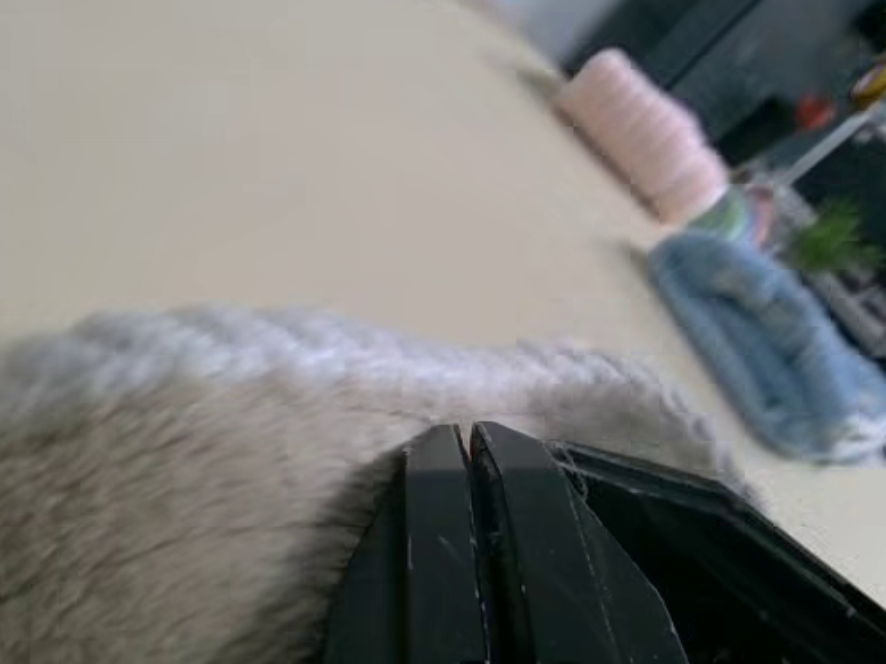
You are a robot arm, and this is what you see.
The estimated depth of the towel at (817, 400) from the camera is 35 centimetres.
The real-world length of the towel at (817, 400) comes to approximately 16 centimetres.
